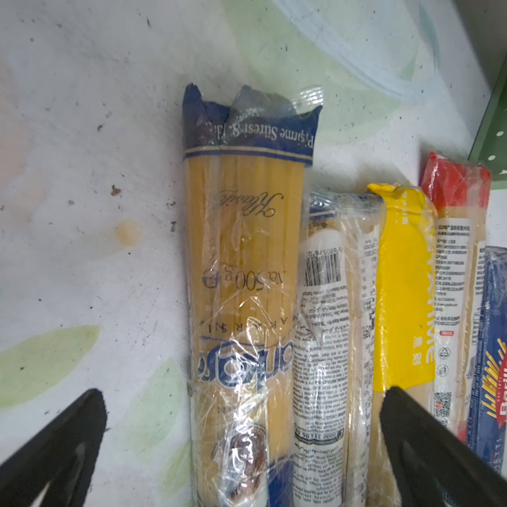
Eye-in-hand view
Input: Hit the red-ended bag at <459, 246> sideways toward the farthest side edge of the frame. Which way is that, right or left?
Output: left
Input: If you guide a person sharing the camera's view toward the red-ended bag at <459, 246> by clock directions, with 12 straight ahead, is it closer to 9 o'clock or 3 o'clock?
Output: 3 o'clock
